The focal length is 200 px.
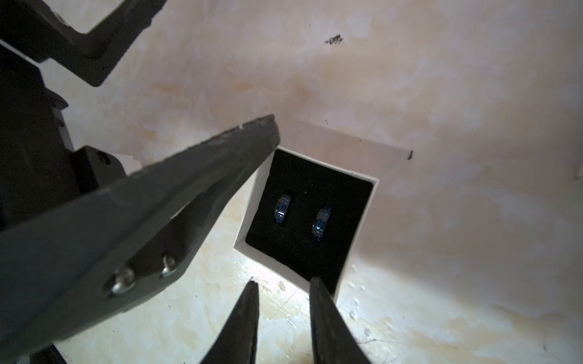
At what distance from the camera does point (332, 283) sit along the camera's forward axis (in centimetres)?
13.3

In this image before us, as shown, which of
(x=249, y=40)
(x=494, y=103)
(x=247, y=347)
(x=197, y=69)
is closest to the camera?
(x=247, y=347)

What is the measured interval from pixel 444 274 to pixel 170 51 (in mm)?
304

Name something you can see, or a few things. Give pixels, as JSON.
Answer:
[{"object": "open white box", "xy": [250, 214]}]

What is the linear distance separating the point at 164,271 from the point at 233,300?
0.384ft

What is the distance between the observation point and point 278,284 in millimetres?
161

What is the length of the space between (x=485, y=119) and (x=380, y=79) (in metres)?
0.065

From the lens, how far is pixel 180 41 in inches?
8.61

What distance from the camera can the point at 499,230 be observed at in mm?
115

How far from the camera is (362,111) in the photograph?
0.146 meters

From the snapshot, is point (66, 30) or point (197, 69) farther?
point (197, 69)

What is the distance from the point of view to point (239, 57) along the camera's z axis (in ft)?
0.621

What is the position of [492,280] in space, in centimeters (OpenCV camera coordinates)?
(11.8, 5.6, 11.5)

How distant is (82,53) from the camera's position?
10.8 cm

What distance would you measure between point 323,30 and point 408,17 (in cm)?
5.9

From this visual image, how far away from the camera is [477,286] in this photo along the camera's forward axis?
117 mm

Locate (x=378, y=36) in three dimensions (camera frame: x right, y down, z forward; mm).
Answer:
(68, -92, 146)

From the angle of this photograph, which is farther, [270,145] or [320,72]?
[320,72]
